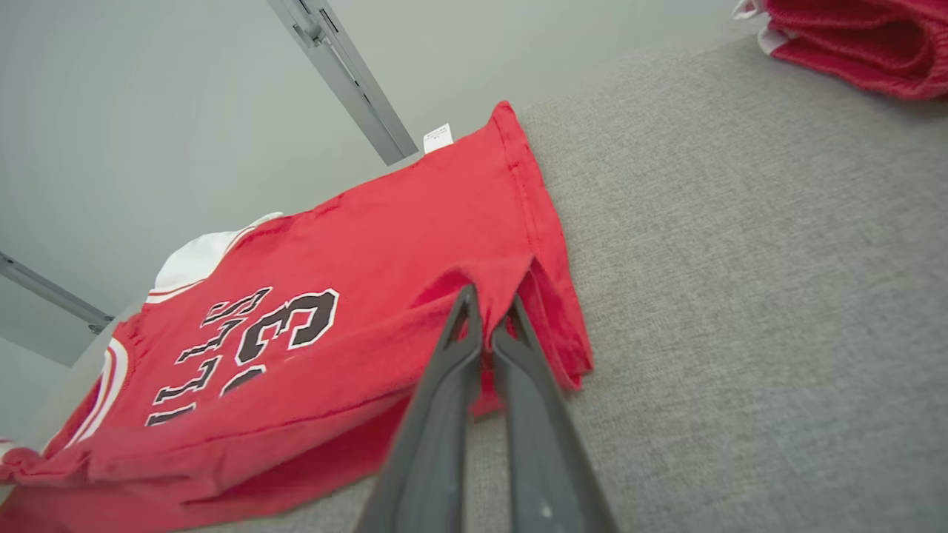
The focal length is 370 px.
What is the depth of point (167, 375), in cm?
26.0
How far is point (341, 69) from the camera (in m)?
0.587
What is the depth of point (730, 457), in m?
0.103
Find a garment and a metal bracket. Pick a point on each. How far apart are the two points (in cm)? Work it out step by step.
Garment: pixel (860, 27), depth ≈ 15.6 cm
Metal bracket: pixel (341, 72), depth ≈ 59.0 cm
Gap in the image plane ≈ 44.3 cm
Depth gap = 59.0 − 15.6 = 43.4 cm
Distance = √(gap in the image plane² + depth gap²) = √(44.3² + 43.4²) = 62.0 cm
